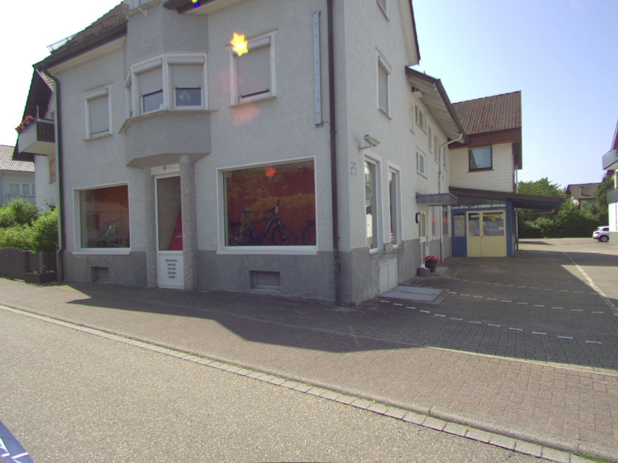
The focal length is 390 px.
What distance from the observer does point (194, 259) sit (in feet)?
29.6

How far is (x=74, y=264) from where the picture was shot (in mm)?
11415

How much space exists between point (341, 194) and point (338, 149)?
0.85 metres

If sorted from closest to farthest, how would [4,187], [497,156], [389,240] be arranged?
[389,240], [497,156], [4,187]

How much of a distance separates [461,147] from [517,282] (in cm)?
1011

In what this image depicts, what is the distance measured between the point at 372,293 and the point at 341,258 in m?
1.31

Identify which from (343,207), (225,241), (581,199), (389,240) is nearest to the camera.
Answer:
(343,207)

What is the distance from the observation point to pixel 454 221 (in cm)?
2094

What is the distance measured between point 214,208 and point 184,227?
81 centimetres

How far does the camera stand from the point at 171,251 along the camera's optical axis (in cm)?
986

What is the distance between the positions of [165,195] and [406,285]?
7032 millimetres

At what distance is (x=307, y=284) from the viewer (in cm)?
779

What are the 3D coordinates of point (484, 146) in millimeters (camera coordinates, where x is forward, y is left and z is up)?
(19782, -8844, 4194)

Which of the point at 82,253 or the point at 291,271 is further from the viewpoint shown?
the point at 82,253

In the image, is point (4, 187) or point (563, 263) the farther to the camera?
point (4, 187)

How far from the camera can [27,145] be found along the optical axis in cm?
2108

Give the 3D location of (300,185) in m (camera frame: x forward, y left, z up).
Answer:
(9.85, 0.23, 1.14)

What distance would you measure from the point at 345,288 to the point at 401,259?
368cm

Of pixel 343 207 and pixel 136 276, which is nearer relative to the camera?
pixel 343 207

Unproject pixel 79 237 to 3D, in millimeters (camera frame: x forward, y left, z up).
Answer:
(11581, 7057, -178)

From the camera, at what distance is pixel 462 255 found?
2083 centimetres

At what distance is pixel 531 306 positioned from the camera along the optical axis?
8253 millimetres

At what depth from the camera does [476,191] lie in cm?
2046
